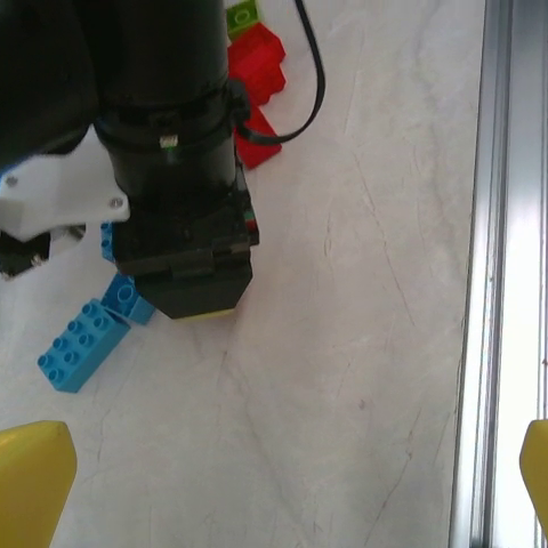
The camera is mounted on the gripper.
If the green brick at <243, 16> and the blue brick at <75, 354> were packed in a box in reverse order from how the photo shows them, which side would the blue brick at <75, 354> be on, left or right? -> right
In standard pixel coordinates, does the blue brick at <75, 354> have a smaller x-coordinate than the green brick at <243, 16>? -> yes
